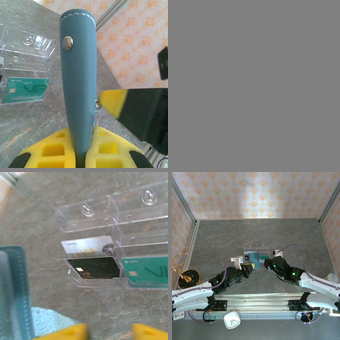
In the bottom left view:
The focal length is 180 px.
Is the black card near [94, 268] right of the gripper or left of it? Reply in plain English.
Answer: Left, no doubt.
